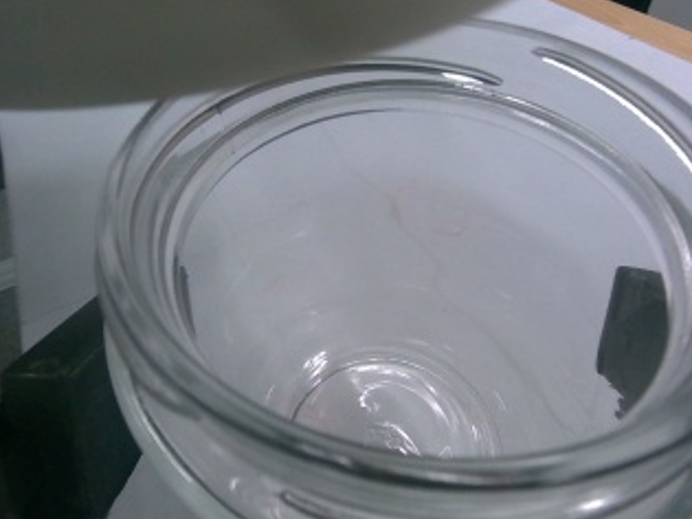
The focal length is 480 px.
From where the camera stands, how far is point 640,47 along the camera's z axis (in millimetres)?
404

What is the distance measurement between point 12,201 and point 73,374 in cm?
29.7

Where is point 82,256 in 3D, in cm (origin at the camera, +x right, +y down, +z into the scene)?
(-14.6, -0.2, 26.6)

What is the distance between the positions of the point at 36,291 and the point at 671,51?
1.660 feet

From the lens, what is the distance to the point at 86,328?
2.73 inches

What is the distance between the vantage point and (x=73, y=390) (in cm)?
6.1

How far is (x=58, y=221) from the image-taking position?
286mm

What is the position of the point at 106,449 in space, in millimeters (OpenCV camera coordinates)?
(-34, 27, 67)

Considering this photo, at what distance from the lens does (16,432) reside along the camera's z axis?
0.200ft

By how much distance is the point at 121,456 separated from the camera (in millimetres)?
71

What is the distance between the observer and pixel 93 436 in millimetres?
65

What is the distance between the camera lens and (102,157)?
325 mm

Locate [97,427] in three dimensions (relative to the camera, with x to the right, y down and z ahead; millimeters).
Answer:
(-34, 23, 66)

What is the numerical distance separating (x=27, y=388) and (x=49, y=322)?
206 mm

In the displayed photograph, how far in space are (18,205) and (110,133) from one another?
0.08 meters

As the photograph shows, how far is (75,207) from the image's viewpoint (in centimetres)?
29.2
